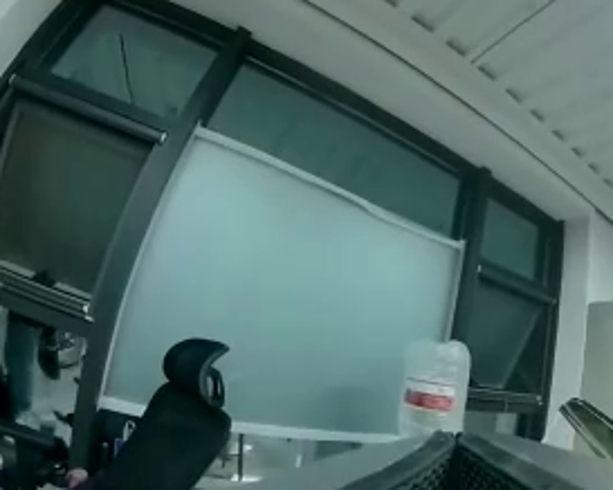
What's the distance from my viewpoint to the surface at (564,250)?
6.9 ft

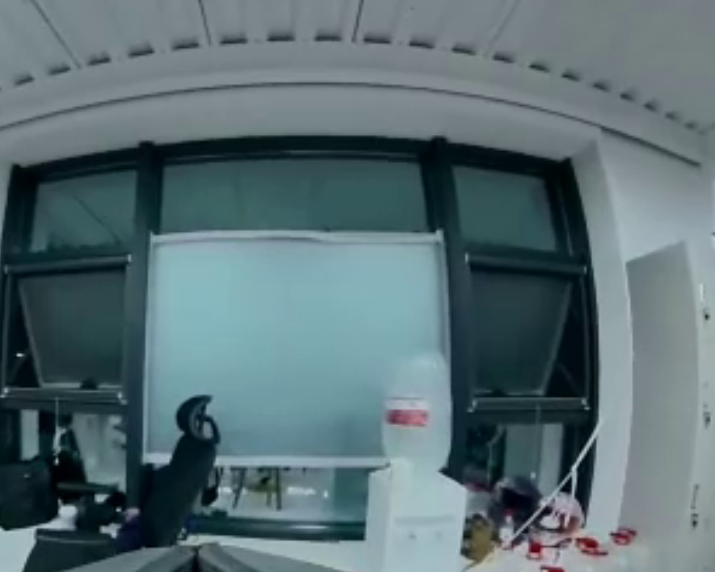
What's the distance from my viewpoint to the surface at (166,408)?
5.4 ft

